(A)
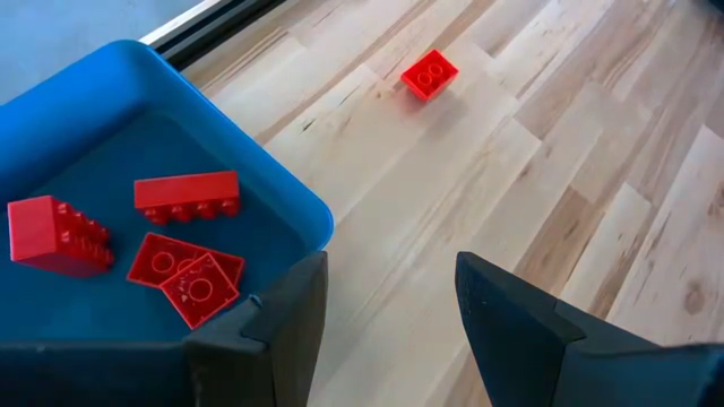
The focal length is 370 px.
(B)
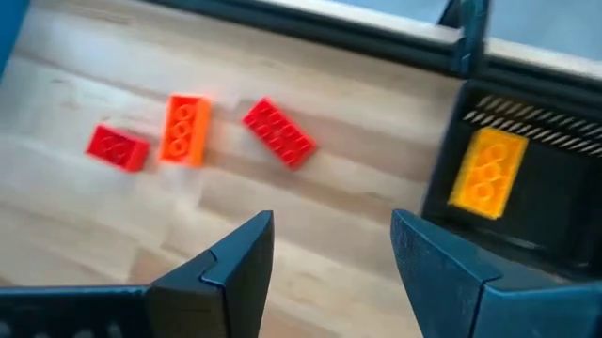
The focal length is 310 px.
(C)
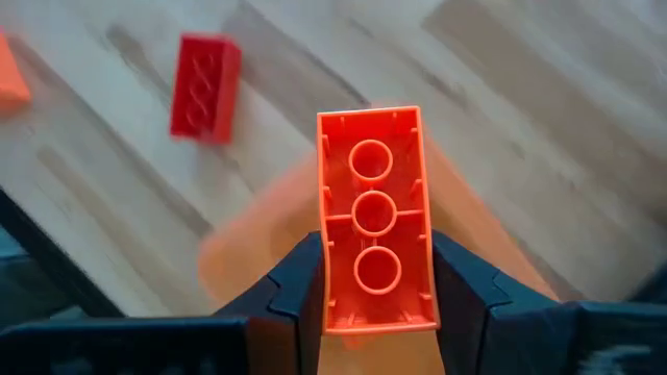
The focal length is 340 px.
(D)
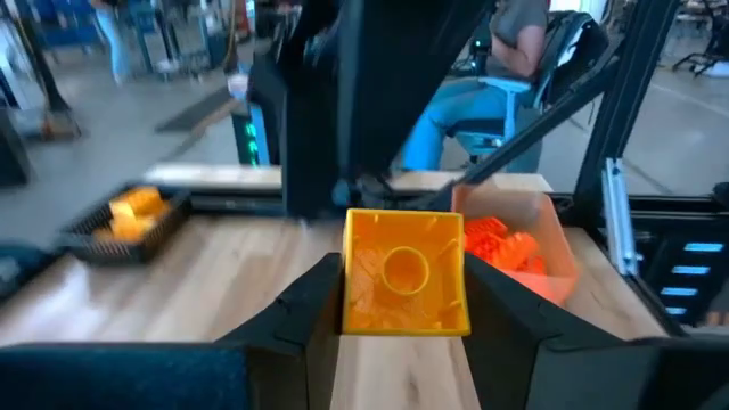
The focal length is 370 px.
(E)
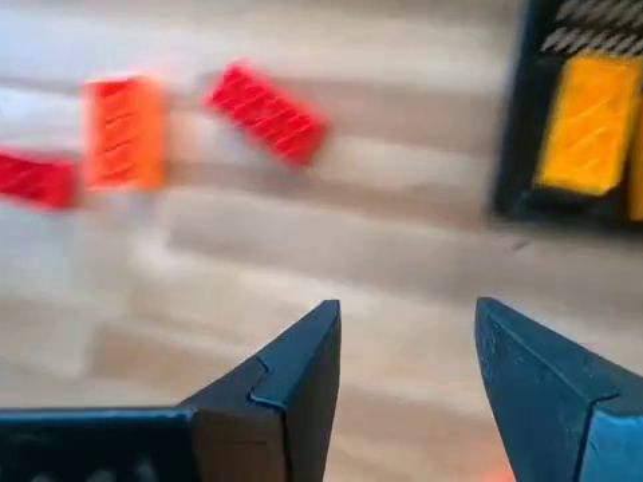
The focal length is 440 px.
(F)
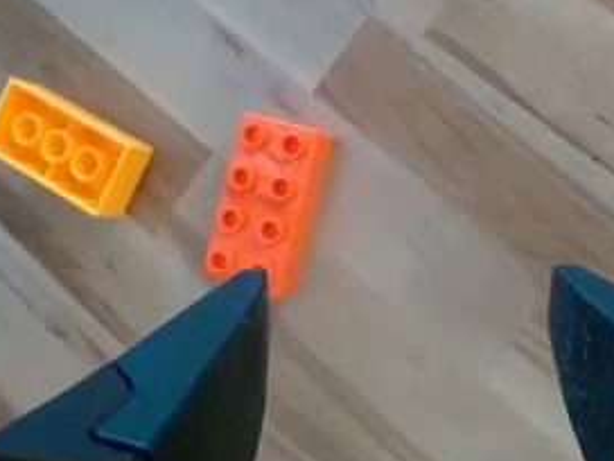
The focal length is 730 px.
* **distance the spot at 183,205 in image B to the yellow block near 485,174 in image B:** 26.8 cm
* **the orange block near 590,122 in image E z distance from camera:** 20.6 cm
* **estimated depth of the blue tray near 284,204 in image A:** 27.1 cm
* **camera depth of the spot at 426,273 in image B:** 8.1 cm
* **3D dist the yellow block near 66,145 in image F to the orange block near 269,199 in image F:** 8.7 cm
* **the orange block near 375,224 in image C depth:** 9.9 cm
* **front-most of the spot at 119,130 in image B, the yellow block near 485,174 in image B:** the yellow block near 485,174 in image B
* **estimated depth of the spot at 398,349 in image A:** 27.0 cm
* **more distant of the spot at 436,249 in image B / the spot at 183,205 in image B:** the spot at 183,205 in image B
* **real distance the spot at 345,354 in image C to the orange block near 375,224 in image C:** 16.1 cm
